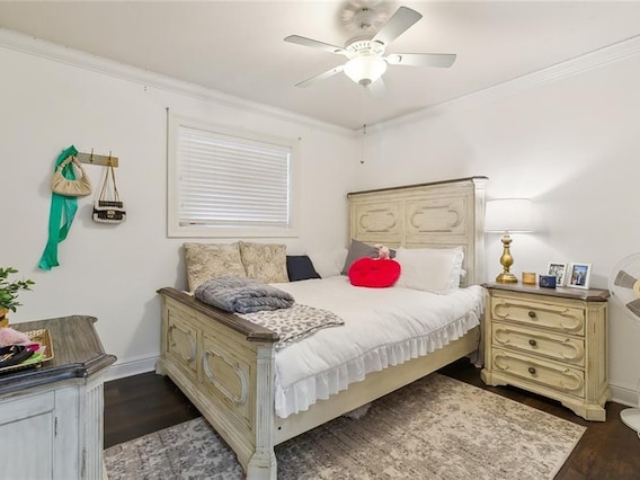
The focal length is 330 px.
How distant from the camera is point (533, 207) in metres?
2.83

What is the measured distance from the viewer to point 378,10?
1992 mm

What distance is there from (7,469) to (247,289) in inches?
48.6

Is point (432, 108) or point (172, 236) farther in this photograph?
point (432, 108)

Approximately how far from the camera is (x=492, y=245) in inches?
123

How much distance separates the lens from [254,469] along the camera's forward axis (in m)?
1.50

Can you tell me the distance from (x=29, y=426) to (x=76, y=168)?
7.09 feet

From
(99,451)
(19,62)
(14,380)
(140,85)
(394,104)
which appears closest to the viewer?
(14,380)

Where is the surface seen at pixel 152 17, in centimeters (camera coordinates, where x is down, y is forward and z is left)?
(-141, 208, 106)

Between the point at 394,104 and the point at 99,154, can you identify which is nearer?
the point at 99,154

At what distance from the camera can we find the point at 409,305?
2278 millimetres

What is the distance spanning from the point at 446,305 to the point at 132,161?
278 centimetres

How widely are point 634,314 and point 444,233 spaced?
1.52 metres

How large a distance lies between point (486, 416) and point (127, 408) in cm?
238

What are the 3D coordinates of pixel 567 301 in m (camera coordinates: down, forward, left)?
(0.42, 2.30, -1.70)

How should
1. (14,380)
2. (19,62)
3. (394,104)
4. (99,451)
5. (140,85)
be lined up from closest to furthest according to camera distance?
(14,380) < (99,451) < (19,62) < (140,85) < (394,104)

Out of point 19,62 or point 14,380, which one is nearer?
point 14,380

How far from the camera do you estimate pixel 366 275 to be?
3038 mm

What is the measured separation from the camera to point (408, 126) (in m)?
3.83

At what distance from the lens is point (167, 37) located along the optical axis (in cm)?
230

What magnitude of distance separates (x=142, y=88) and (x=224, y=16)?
3.81 ft

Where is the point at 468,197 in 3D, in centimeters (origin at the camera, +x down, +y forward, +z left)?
(-40, 313, -139)

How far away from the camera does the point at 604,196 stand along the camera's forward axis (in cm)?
251
